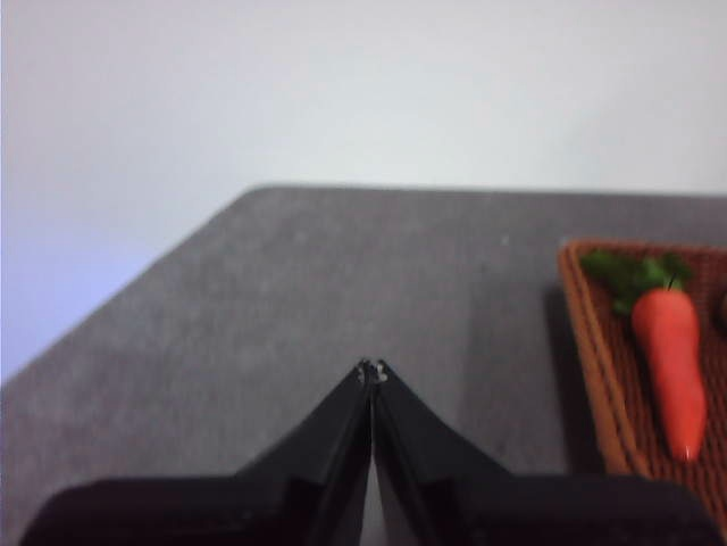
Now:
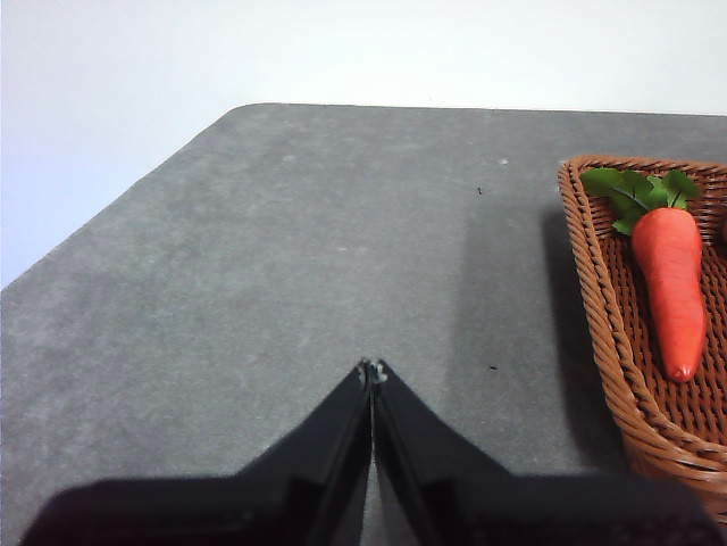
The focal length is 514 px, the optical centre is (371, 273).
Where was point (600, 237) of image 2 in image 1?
[600, 318]
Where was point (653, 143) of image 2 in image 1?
[648, 223]
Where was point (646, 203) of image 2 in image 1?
[644, 285]
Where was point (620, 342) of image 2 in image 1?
[623, 423]
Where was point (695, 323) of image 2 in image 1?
[696, 404]
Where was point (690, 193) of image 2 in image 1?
[685, 275]
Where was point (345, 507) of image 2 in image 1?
on the gripper
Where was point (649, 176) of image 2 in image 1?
[644, 260]
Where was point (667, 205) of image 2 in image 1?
[663, 287]
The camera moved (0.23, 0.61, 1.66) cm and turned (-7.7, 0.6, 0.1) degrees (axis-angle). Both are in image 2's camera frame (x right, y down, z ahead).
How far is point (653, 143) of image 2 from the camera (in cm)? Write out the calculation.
Match in image 1: (648, 223)
Lens distortion: small
Without the rotation = (648, 223) rotated by (7.7, -0.6, -0.1) degrees = (647, 152)
Disparity in y = 152 - 143 = 9 px, too small to triangulate
Estimated depth: about 60.7 cm
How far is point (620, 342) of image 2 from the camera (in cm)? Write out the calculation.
Match in image 1: (623, 423)
Lens distortion: small
Without the rotation = (623, 423) rotated by (7.7, -0.6, -0.1) degrees = (609, 349)
Disparity in x = 609 - 620 = -11 px
Pixels from centre = 609 - 371 = 238 px
Depth = (focal length * move right - pixels from centre * move ahead) / disparity = (514 * 0.23 - 238 * 1.66) / (-11) = (118.22 - 395.08) / (-11) = -276.86 / (-11) = 25.2 cm
